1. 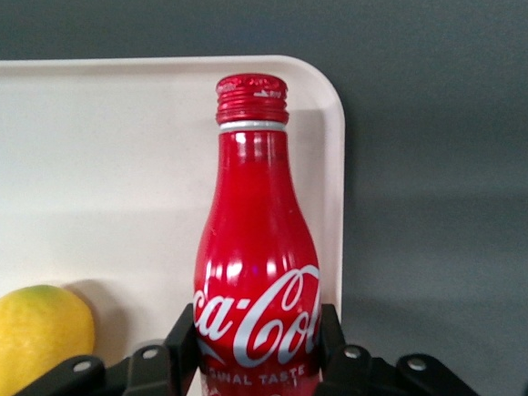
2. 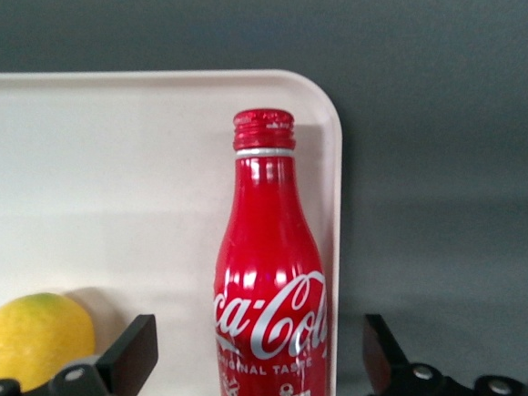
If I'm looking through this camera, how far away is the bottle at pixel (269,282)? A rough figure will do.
142 millimeters
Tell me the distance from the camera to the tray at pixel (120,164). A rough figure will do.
202 millimeters
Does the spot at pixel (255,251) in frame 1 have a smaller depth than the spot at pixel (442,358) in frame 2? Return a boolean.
True
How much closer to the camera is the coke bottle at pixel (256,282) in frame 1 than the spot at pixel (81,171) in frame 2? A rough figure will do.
93 millimeters
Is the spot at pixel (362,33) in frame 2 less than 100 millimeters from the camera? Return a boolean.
False
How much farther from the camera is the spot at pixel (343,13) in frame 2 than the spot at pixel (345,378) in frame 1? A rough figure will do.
99 millimeters
